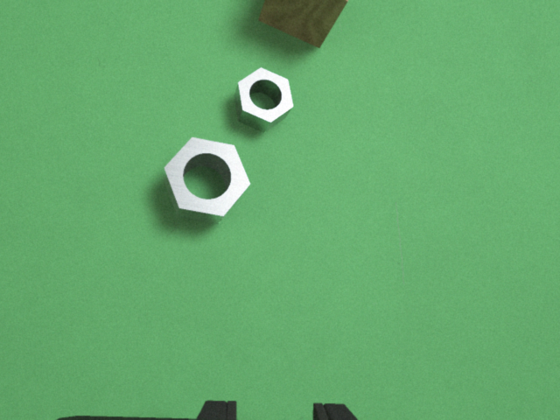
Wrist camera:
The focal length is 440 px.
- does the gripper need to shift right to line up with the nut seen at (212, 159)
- nope
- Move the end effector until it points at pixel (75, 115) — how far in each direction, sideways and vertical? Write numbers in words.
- seven centimetres left, eight centimetres up
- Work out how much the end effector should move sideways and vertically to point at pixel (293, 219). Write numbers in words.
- one centimetre right, five centimetres up
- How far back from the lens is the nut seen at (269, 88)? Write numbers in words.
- seventeen centimetres
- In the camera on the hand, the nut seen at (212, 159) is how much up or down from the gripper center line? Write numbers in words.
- seven centimetres up
